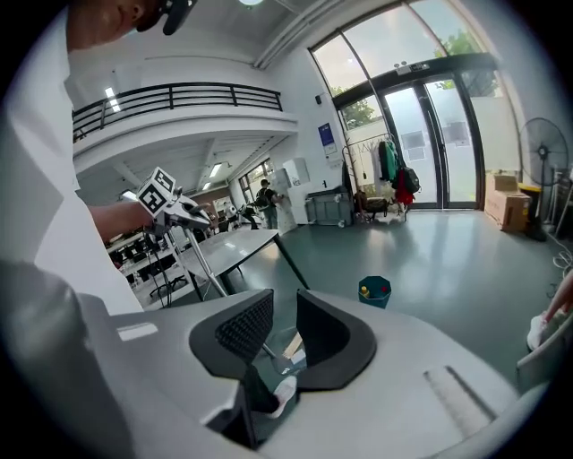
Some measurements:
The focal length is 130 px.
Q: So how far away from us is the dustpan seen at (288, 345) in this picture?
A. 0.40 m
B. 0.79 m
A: B
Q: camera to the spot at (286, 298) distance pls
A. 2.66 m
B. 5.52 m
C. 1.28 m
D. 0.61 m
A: C
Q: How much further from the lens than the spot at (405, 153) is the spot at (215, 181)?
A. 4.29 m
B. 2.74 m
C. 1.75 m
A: B
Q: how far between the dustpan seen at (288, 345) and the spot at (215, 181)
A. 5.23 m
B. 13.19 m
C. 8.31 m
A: A
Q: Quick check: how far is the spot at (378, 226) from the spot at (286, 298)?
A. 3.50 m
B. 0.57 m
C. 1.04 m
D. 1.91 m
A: D
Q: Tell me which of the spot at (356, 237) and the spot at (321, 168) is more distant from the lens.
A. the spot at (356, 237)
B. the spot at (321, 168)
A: B
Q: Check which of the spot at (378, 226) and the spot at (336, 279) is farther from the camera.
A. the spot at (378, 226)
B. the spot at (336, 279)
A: A
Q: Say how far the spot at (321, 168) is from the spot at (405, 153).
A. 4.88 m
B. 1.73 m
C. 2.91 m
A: B
